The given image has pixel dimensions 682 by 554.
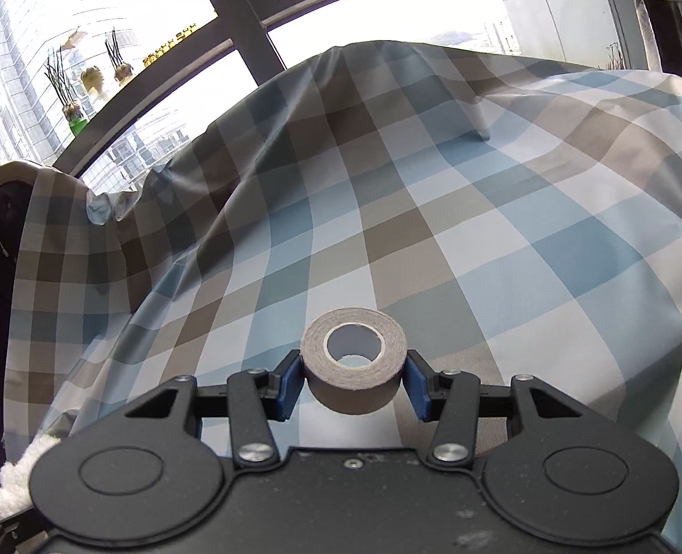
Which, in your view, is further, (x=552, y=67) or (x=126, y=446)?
(x=552, y=67)

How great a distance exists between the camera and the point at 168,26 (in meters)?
0.570

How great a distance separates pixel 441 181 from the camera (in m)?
0.351

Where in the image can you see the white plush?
(17, 477)

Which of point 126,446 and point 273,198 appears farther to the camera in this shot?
point 273,198

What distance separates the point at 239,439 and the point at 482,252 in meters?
0.217

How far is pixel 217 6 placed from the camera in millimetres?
490

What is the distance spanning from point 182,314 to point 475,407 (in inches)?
16.22

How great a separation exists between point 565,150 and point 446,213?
0.153 m

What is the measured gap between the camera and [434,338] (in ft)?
0.652

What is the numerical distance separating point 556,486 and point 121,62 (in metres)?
0.990

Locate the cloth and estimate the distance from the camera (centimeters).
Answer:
[436,205], 31.5 centimeters

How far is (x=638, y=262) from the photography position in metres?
0.150

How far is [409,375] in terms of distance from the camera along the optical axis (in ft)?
0.416

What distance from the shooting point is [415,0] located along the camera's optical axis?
609mm

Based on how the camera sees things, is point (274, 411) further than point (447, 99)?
No

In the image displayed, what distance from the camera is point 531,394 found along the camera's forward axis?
8.5cm

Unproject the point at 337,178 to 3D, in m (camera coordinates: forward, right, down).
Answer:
(0.439, -0.005, -0.133)

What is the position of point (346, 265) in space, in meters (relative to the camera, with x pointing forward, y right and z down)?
(0.308, 0.005, -0.010)
